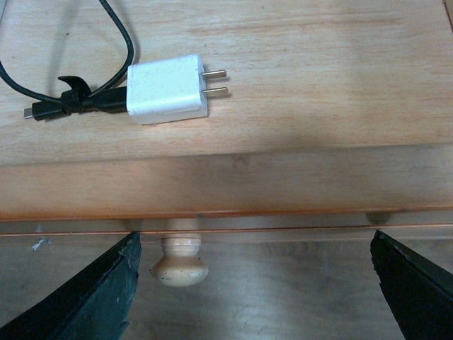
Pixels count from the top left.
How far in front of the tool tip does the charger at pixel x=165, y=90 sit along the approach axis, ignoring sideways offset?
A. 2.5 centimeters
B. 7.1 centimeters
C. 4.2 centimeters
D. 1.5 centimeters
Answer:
B
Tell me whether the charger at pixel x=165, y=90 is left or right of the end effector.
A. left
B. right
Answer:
A
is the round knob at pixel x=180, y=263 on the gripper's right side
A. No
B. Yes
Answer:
A
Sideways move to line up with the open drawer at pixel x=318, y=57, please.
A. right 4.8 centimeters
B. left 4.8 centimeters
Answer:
A
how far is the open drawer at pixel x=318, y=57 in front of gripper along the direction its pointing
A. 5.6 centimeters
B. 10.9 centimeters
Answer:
B
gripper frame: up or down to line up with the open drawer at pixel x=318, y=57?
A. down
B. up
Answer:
B
